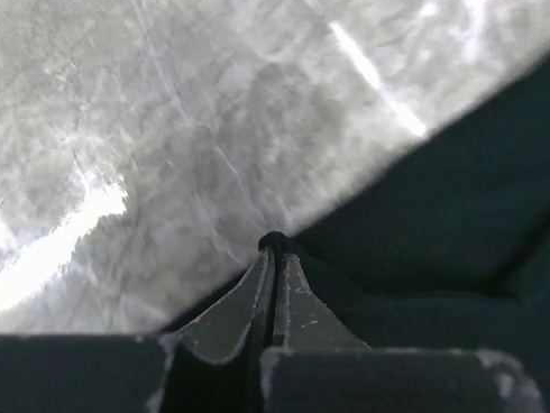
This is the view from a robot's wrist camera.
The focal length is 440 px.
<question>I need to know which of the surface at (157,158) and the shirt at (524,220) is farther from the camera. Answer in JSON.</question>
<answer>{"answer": "shirt at (524,220)"}</answer>
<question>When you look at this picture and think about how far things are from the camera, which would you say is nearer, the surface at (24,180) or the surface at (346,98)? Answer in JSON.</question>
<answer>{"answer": "surface at (24,180)"}</answer>
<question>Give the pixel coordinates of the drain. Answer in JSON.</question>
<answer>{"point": null}</answer>
